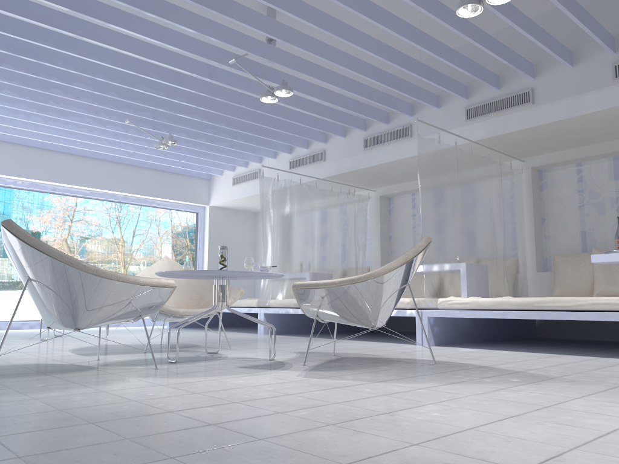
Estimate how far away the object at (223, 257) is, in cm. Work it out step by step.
Edge pixels: (223, 245), (222, 270)
Actual span ≈ 16.1 cm
Apparent span = √((223 − 222)² + (270 − 245)²) = 25 px
Focal length ≈ 540 px
Depth = focal length × actual span / apparent span = 540 × 16.1 / 25 = 347.8 cm
